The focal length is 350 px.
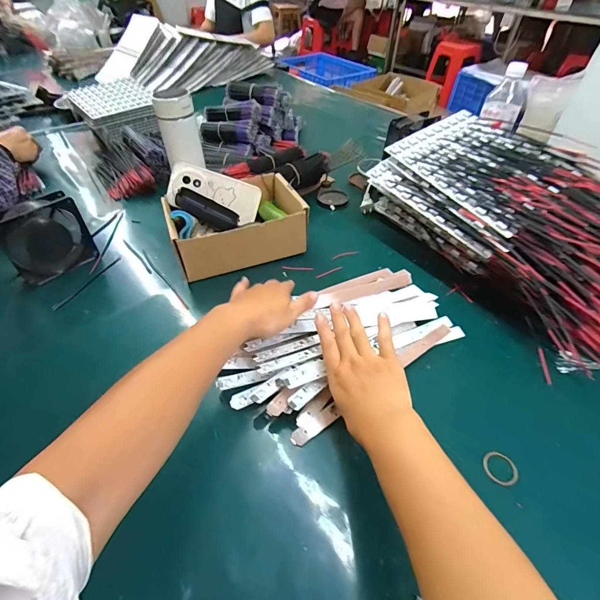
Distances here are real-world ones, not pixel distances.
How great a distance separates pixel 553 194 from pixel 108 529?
2.153ft

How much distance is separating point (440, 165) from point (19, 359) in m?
0.68

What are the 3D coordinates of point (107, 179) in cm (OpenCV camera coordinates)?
(-46.3, -29.0, 82.1)

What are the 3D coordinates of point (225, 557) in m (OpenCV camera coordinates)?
(-0.070, 0.243, 0.325)

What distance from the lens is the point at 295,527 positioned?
0.34 metres

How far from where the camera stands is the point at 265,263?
1.964ft

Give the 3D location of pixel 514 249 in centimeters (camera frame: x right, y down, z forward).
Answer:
(29.3, -6.9, 48.5)

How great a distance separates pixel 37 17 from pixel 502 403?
2.88 m

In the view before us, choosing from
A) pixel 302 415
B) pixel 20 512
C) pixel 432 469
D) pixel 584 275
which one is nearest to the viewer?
pixel 20 512

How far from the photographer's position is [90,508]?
8.86 inches

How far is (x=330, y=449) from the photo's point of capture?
0.40m

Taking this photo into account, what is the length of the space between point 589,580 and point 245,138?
94.6 cm

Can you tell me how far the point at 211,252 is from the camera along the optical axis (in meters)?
0.55

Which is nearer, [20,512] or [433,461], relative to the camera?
[20,512]

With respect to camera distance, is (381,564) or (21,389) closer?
(381,564)

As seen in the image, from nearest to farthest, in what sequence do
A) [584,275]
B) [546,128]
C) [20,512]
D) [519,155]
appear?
[20,512] → [584,275] → [519,155] → [546,128]

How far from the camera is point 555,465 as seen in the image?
38.9 cm

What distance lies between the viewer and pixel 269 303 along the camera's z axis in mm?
415

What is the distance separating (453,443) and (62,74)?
190.7cm

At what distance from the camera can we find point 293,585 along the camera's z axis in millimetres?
312

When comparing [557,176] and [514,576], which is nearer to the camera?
[514,576]

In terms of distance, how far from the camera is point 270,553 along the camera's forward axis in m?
0.33

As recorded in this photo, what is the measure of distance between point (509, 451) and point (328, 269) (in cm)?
35.7
